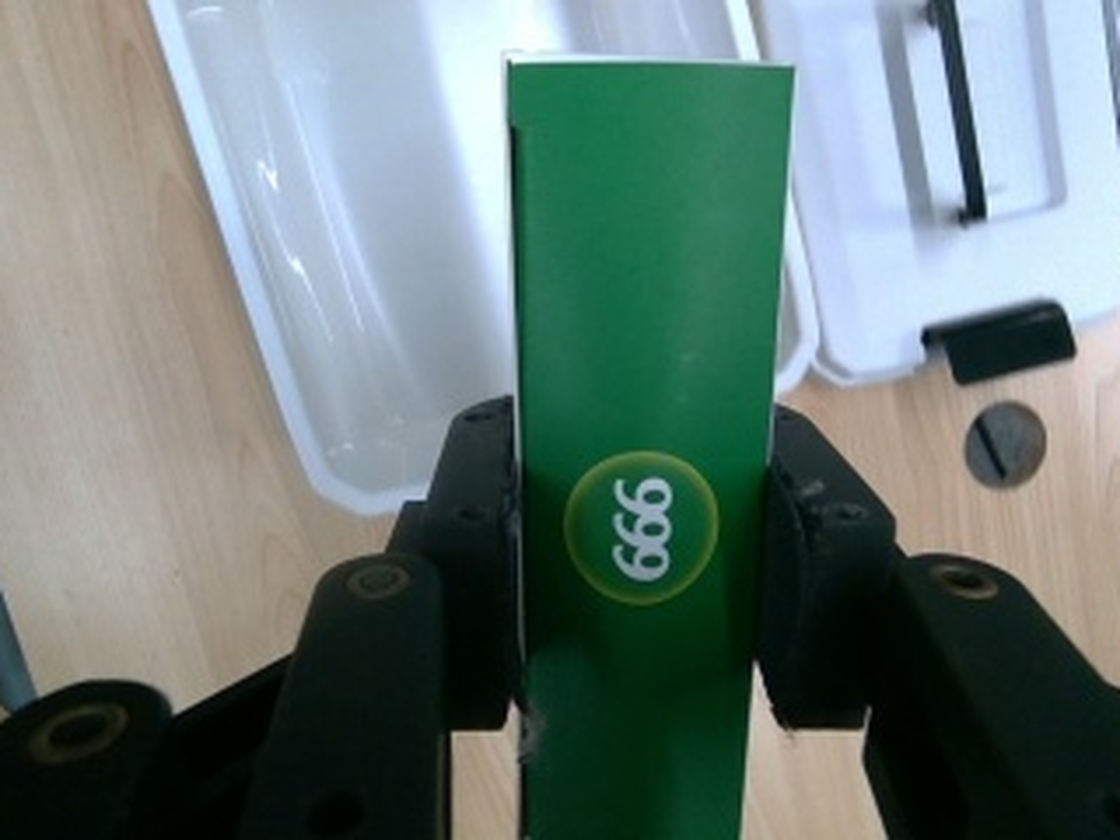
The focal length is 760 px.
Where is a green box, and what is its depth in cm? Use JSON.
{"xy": [649, 138], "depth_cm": 7.8}
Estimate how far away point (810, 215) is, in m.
0.36
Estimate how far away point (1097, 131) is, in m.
0.37
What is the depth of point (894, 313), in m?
0.37
